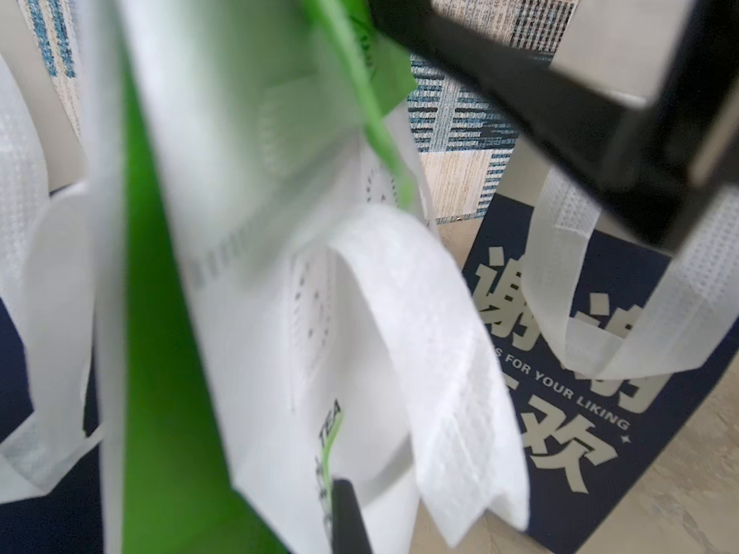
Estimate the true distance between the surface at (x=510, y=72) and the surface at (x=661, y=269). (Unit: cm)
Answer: 13.8 centimeters
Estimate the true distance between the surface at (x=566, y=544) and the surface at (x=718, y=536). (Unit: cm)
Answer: 13.2 centimeters
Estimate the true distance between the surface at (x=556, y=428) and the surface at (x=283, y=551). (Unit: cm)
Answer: 19.0 centimeters
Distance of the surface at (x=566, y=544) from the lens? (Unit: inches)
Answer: 9.3 inches
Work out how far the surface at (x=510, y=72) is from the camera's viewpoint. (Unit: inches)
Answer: 3.3 inches
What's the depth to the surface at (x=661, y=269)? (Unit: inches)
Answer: 6.9 inches
